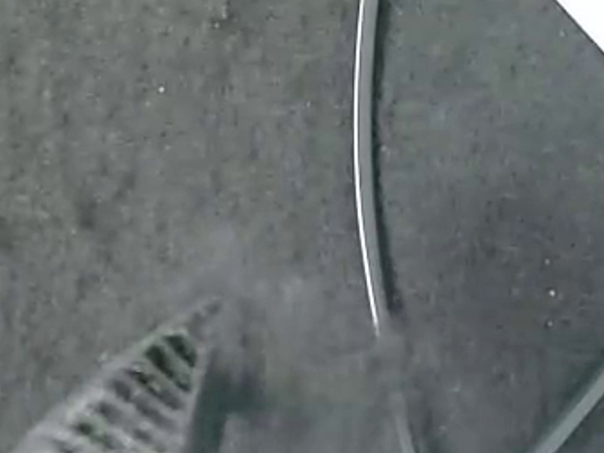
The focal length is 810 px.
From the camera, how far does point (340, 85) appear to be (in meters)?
0.186

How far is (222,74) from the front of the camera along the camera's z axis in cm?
19.1

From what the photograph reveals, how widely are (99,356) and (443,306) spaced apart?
0.250ft

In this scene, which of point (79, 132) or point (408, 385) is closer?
point (408, 385)

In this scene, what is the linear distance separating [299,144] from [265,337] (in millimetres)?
44

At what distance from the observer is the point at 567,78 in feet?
0.580

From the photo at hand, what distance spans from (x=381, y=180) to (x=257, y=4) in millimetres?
53

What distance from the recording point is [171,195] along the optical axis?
0.615ft

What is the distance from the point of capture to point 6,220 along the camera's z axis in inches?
7.61

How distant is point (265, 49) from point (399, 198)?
0.159ft

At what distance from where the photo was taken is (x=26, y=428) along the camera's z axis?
0.183 meters

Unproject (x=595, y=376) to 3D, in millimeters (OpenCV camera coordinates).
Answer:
(59, 30, 163)

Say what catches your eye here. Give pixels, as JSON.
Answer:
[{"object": "thin black cable", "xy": [365, 144]}]

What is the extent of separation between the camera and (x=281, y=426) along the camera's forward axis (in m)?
0.173

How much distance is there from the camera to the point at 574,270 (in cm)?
16.9

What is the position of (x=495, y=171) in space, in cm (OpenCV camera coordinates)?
(4.2, -1.2, 17.6)

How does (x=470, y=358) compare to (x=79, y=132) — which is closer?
(x=470, y=358)
